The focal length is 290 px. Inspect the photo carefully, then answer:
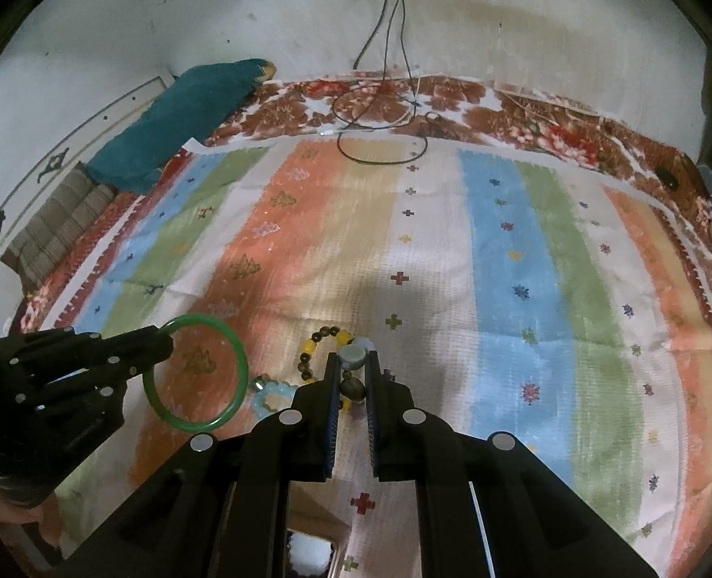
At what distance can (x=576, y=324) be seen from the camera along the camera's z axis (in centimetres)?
25.4

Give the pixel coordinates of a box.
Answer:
(311, 556)

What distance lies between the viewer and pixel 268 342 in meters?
0.28

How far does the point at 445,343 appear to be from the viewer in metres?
0.26

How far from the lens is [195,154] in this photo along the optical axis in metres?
0.59

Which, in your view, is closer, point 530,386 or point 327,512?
point 327,512

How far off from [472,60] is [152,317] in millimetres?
962

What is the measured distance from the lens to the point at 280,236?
37.2 cm

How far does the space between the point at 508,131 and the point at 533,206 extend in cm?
29.9

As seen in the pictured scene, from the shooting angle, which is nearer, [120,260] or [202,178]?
[120,260]

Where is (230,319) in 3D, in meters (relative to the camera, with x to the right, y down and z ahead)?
(-0.140, 0.034, 0.298)

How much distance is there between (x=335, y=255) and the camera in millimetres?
345

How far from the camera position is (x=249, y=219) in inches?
15.76

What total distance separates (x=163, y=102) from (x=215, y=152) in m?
0.34

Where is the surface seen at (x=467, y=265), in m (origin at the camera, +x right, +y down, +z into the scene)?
(0.130, -0.028, 0.317)

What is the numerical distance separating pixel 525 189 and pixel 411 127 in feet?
0.95

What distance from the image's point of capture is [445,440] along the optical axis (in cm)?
6.4

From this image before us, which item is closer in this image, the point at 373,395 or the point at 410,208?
the point at 373,395
